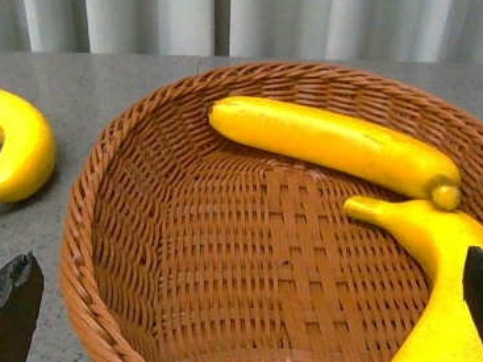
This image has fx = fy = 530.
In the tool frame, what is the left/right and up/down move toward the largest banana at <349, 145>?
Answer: Right by 9.9 cm / down by 11.2 cm.
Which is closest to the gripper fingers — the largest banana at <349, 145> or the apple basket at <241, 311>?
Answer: The apple basket.
